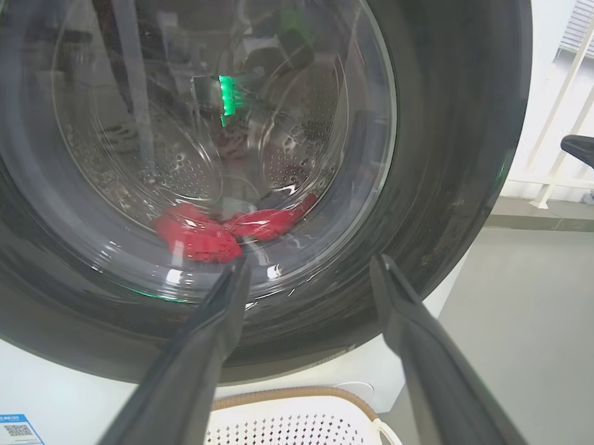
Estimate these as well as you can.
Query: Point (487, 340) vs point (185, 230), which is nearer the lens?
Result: Comparing point (487, 340) and point (185, 230), the smaller distance from the camera belongs to point (185, 230).
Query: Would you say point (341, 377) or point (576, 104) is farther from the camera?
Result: Of point (341, 377) and point (576, 104), the one with the larger depth is point (576, 104).
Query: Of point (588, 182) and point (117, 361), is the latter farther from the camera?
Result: No.
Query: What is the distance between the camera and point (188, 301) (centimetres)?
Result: Along the camera's viewing axis, point (188, 301) is 31.6 cm out.
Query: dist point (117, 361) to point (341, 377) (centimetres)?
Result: In the real scene, point (117, 361) and point (341, 377) are separated by 29.9 cm, point to point.
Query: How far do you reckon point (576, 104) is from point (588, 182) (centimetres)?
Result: The 3D distance between point (576, 104) and point (588, 182) comes to 44.9 cm.
